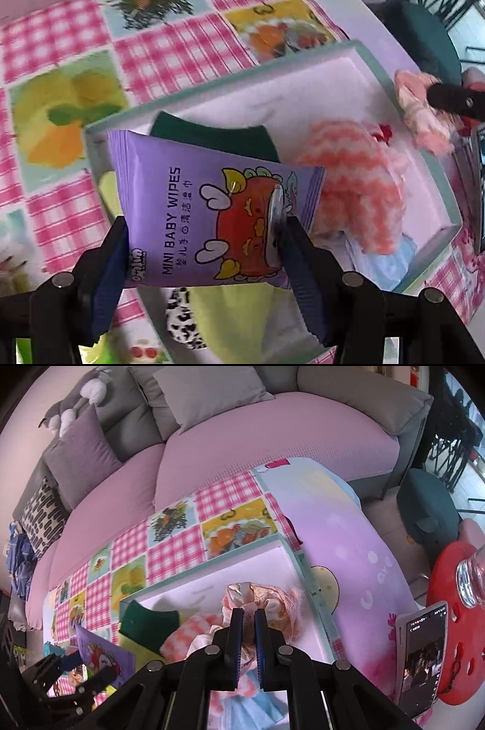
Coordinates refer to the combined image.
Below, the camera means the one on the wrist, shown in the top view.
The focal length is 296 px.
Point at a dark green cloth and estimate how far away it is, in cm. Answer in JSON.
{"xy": [206, 131], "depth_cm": 20.8}
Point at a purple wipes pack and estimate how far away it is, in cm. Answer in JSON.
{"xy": [211, 206], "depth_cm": 10.4}
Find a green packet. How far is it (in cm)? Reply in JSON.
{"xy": [102, 360], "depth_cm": 16.0}
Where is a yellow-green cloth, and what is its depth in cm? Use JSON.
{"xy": [235, 331], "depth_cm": 15.8}
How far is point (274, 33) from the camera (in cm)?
30.8
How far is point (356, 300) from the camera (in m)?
0.066
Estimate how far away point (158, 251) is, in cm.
9.9
